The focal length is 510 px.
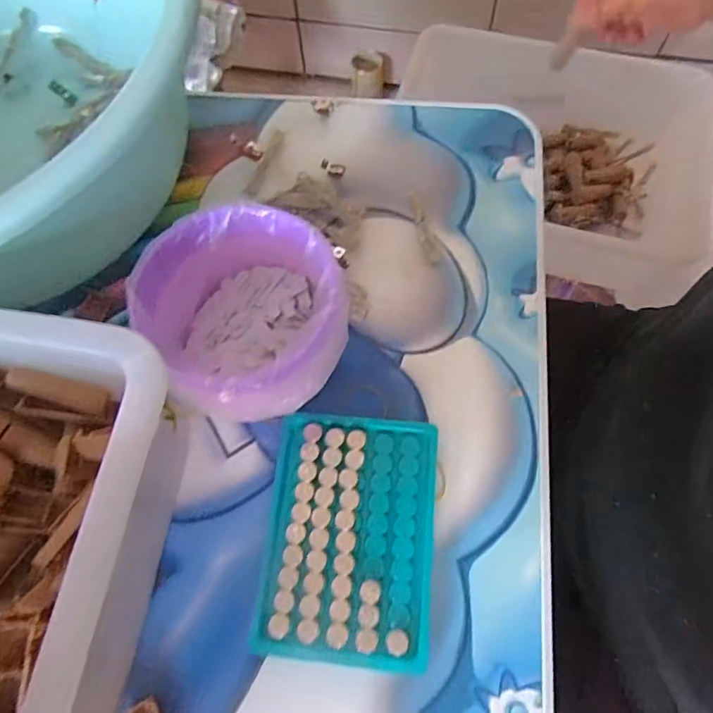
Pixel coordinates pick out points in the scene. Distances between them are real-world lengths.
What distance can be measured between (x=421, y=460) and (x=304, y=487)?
71 mm

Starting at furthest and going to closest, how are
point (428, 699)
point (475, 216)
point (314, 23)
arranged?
point (314, 23) > point (475, 216) > point (428, 699)

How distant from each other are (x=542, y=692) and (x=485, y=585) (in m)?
0.06

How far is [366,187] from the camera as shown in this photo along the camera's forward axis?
0.39 meters

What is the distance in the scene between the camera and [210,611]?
0.30m

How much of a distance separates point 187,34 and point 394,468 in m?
0.34

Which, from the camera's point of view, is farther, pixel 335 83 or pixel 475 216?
pixel 335 83

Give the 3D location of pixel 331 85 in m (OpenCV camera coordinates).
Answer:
(-0.058, -0.623, 1.174)

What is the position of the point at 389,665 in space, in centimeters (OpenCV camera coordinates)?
(1.7, 16.0, 26.4)

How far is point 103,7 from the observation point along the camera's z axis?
16.57 inches

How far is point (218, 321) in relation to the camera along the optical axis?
12.74 inches

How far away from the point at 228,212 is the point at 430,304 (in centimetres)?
15.0

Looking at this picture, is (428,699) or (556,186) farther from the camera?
(556,186)

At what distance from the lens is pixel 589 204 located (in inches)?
25.74

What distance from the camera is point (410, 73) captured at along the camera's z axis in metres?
0.72

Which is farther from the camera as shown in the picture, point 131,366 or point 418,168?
point 418,168

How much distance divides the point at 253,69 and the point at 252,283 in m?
1.01

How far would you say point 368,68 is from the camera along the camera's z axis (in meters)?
1.03

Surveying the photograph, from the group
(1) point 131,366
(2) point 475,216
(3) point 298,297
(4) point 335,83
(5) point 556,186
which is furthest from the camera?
(4) point 335,83

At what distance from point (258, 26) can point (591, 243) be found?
34.64 inches

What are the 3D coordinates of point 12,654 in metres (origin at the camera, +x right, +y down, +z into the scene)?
(-0.148, 0.128, 0.220)

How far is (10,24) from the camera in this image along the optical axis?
0.44 m

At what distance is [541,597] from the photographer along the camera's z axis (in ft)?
0.94
